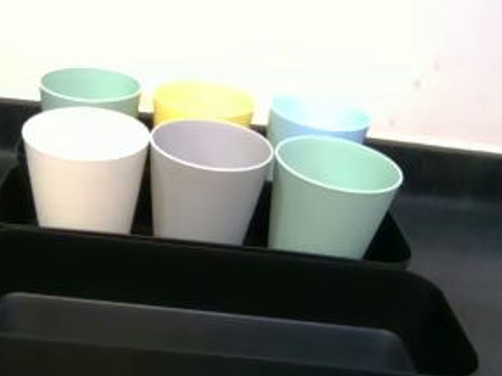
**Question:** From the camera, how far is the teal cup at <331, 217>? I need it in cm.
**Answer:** 32.4

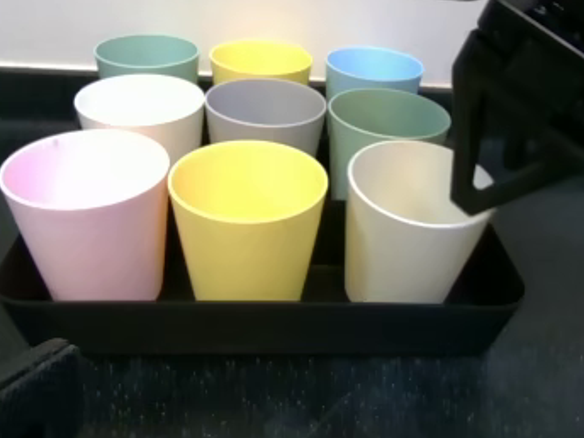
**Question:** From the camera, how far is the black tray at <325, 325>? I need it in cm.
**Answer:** 26.9

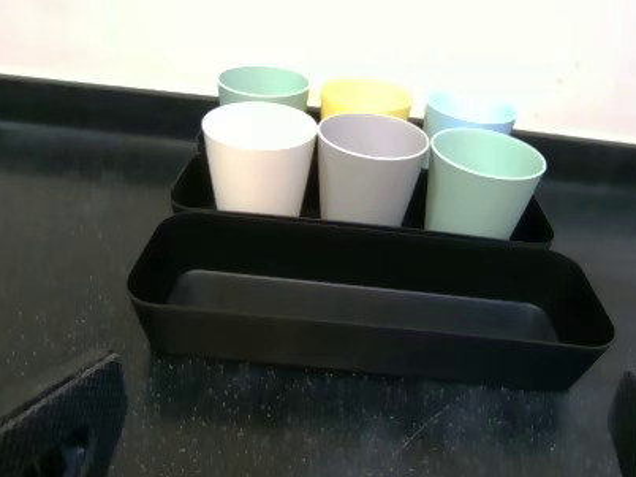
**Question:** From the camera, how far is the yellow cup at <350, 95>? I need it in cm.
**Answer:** 41.8

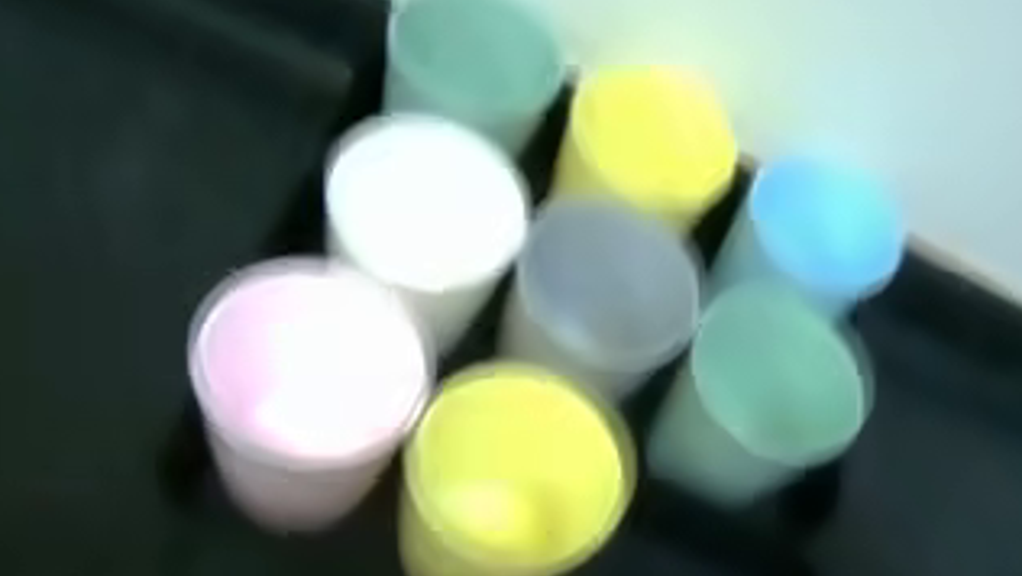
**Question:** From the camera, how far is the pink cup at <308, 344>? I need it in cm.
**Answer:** 36.4

